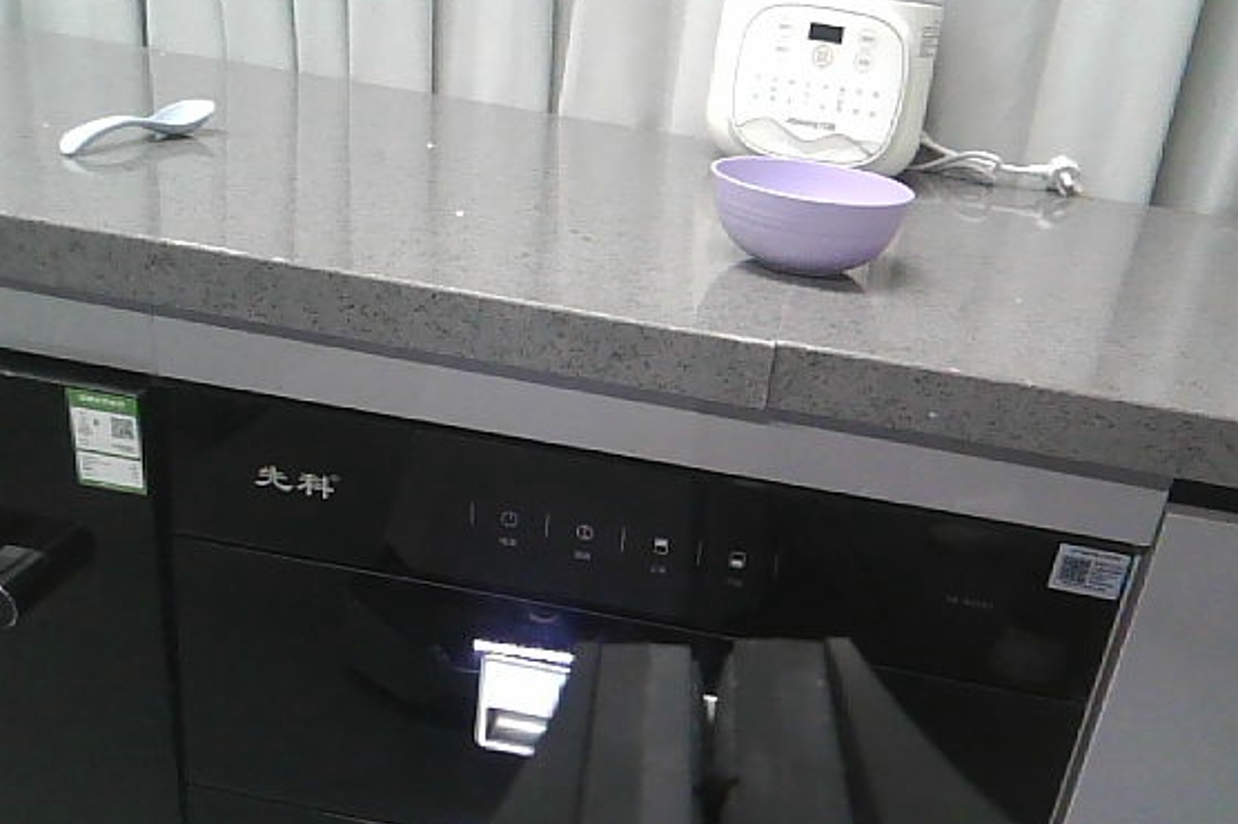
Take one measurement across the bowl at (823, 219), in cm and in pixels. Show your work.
Actual span ≈ 11.5 cm
Edge pixels: (717, 206), (896, 229)
Apparent span = sqrt((896 - 717)^2 + (229 - 206)^2) = 180 px
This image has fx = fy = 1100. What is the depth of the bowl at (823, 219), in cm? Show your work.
Distance from the camera = focal length * actual span / apparent span = 1100 * 11.5 / 180 = 70.3 cm
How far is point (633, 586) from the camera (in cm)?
68.2
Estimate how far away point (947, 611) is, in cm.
66.2
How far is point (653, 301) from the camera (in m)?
0.635
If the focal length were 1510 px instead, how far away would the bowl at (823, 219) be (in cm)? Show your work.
Distance from the camera = focal length * actual span / apparent span = 1510 * 11.5 / 180 = 96.5 cm
